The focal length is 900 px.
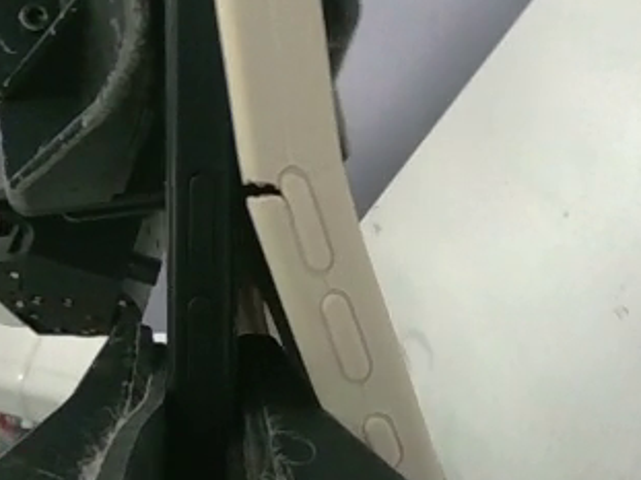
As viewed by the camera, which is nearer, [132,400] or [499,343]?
[132,400]

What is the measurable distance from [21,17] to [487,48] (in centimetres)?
60.7

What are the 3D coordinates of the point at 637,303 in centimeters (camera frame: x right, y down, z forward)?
(15.5, 3.2, 46.3)

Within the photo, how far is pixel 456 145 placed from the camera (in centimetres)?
68.5

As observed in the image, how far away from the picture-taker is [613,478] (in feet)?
1.397

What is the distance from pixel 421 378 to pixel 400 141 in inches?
10.03

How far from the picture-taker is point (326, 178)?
110mm

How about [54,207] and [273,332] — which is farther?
[54,207]

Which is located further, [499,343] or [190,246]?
[499,343]

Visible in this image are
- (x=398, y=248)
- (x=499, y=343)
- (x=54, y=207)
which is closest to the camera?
(x=54, y=207)

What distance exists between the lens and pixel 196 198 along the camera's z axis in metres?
0.106

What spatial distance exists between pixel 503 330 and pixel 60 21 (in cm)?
41.5

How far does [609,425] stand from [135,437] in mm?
388

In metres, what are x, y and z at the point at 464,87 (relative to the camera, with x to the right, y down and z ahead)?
(0.117, -0.126, 0.759)

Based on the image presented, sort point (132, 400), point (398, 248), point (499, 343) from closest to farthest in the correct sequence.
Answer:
point (132, 400)
point (499, 343)
point (398, 248)

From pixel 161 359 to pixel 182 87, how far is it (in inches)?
1.55

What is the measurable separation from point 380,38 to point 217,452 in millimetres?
649

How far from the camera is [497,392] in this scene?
52.0 centimetres

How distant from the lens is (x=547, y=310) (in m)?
0.517

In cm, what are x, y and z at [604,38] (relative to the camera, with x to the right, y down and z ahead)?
(17.7, -12.7, 58.6)

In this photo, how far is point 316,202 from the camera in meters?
0.109

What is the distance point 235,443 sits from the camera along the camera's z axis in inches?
4.15

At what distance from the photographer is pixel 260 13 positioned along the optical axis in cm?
10.5
